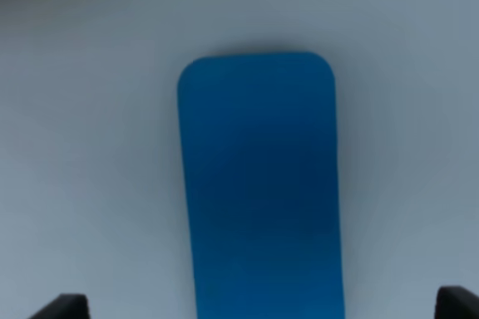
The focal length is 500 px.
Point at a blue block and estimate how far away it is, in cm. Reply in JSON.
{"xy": [258, 125], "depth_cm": 17.2}
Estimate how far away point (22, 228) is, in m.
0.19
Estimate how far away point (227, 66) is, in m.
0.17
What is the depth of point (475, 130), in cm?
20.2
